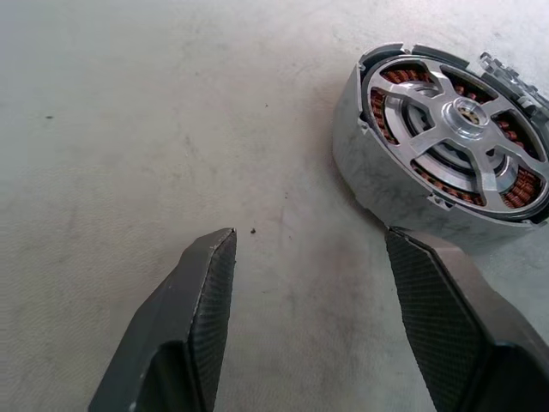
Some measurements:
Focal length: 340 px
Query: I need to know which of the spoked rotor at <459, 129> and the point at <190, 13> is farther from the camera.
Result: The farther one is the point at <190, 13>.
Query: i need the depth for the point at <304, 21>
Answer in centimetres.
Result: Estimated at 18.6 cm.
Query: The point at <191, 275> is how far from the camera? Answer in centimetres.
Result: Roughly 8.3 cm from the viewpoint.
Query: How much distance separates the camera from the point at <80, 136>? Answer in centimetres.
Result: Approximately 11.2 cm.
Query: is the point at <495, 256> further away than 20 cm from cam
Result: No
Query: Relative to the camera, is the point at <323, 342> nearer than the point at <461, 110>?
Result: Yes
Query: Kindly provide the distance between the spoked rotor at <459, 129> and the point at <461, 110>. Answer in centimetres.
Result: The distance is about 0.9 cm.
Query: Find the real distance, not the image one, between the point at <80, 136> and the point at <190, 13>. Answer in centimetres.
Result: Roughly 9.0 cm.
